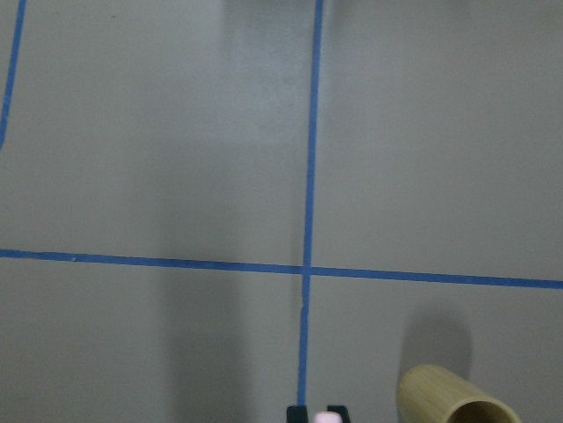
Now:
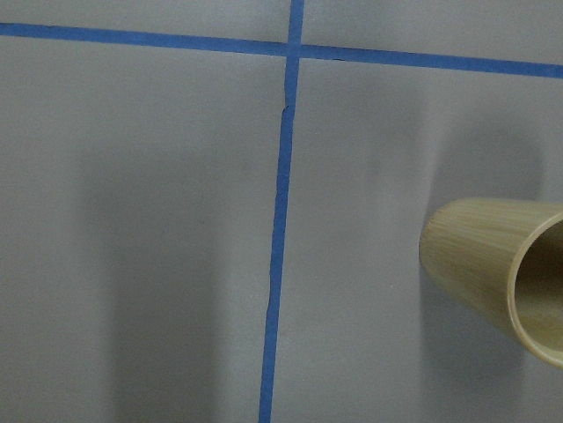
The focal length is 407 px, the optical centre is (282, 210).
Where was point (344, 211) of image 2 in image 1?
[344, 376]
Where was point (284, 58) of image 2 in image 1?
[301, 275]
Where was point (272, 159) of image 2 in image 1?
[295, 341]
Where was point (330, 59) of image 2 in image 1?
[330, 275]
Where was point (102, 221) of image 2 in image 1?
[180, 387]
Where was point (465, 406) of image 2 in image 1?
out of view
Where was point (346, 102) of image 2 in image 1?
[341, 303]
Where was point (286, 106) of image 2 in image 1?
[303, 306]
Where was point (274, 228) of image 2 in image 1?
[297, 389]
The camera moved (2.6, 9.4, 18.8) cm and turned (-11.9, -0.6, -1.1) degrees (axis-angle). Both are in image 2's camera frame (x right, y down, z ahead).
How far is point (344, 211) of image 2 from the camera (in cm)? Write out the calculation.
Same point in image 1: (344, 376)
Lens distortion: small
Without the rotation = (344, 376) rotated by (11.9, 0.6, 1.1) degrees = (342, 285)
Disparity in y = 285 − 211 = 74 px
Pixels from centre = 285 − 210 = 75 px
Depth = (focal length × move down − pixels from centre × move ahead) / disparity = (407 × 9.4 − 75 × 18.8) / 74 = (3825.8 − 1410) / 74 = 2415.8 / 74 = 32.6 cm
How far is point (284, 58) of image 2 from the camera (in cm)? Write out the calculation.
Same point in image 1: (301, 275)
Lens distortion: small
Without the rotation = (301, 275) rotated by (11.9, 0.6, 1.1) degrees = (305, 190)
Disparity in y = 190 − 58 = 132 px
Pixels from centre = 190 − 210 = -20 px
Depth = (focal length × move down − pixels from centre × move ahead) / disparity = (407 × 9.4 − (-20) × 18.8) / 132 = (3825.8 − (-376)) / 132 = 4201.8 / 132 = 31.8 cm
